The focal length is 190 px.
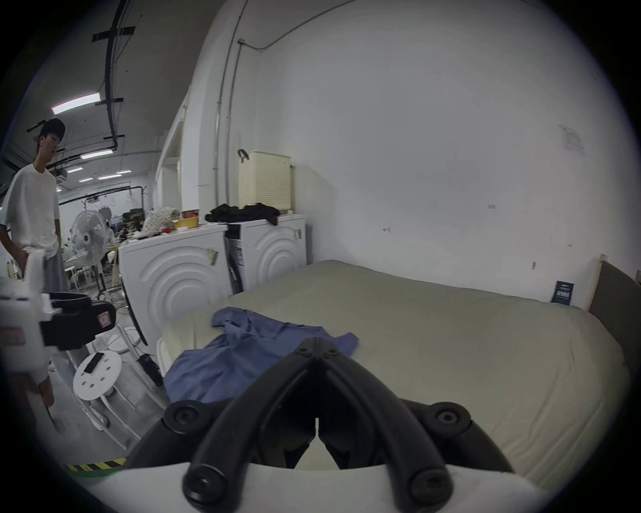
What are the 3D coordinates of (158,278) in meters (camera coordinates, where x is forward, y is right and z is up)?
(0.656, -0.740, -0.095)

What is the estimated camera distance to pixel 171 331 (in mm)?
559

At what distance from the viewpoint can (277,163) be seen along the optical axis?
1.36 meters

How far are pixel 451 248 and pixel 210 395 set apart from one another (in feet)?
4.04

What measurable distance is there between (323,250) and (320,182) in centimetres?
54.3

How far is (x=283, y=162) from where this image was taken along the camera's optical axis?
1.40 m

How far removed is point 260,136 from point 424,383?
2.33 meters

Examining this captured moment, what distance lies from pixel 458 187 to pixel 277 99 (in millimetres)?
1866

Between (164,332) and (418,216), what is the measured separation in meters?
1.41

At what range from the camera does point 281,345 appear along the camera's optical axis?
0.53m

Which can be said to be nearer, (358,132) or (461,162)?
(461,162)

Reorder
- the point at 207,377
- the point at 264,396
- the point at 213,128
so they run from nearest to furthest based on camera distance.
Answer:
the point at 264,396 → the point at 207,377 → the point at 213,128

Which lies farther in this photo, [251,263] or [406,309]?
[251,263]

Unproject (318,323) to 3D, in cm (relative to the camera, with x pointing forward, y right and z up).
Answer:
(65.1, -0.6, -23.8)

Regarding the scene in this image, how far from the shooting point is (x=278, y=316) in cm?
70.1

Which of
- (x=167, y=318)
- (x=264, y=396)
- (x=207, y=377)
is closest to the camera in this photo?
(x=264, y=396)

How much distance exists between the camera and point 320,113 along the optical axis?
1250 mm

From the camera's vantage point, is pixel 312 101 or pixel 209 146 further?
pixel 209 146

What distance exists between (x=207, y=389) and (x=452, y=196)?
1.32 metres

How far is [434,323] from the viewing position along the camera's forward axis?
0.59m

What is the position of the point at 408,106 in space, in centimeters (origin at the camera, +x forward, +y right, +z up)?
(85.4, 54.8, 93.6)

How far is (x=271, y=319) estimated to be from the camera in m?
0.68

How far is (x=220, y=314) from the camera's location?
67.1 centimetres
